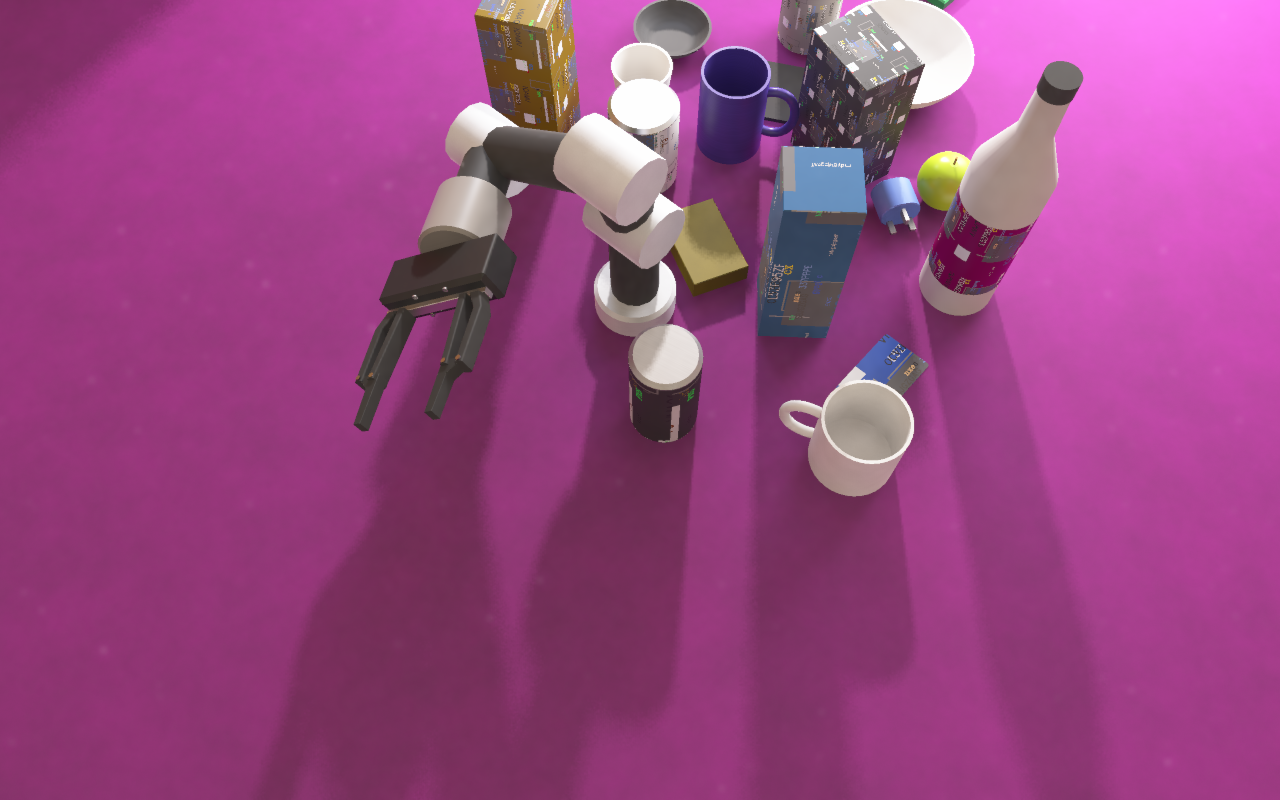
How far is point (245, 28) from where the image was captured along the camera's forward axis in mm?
1212

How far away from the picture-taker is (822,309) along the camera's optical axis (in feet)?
3.182

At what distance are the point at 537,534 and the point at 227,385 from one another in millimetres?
354

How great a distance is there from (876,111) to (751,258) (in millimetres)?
193

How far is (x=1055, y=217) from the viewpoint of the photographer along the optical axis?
1.085 metres

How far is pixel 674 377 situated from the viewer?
865 mm

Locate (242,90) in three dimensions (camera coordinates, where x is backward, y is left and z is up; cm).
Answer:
(-116.9, 46.5, 36.2)

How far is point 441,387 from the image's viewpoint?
2.571 ft

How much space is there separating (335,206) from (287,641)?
0.475 m

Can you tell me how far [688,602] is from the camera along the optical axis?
2.960ft

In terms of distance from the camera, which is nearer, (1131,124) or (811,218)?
(811,218)

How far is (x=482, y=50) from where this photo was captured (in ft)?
3.242

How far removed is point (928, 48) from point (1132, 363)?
44.3 centimetres

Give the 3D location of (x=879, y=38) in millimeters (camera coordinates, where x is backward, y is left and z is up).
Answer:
(-976, -234, 353)

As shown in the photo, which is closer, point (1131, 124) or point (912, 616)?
point (912, 616)

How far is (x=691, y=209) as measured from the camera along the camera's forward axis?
3.485ft
